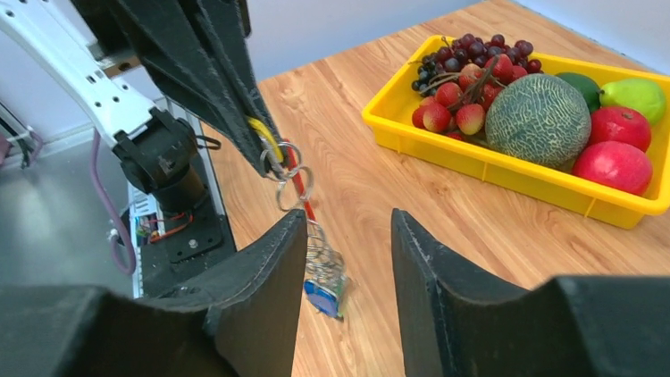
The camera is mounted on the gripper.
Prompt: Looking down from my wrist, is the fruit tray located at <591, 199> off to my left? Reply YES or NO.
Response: NO

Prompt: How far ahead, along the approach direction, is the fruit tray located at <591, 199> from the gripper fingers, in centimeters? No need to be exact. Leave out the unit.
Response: 17

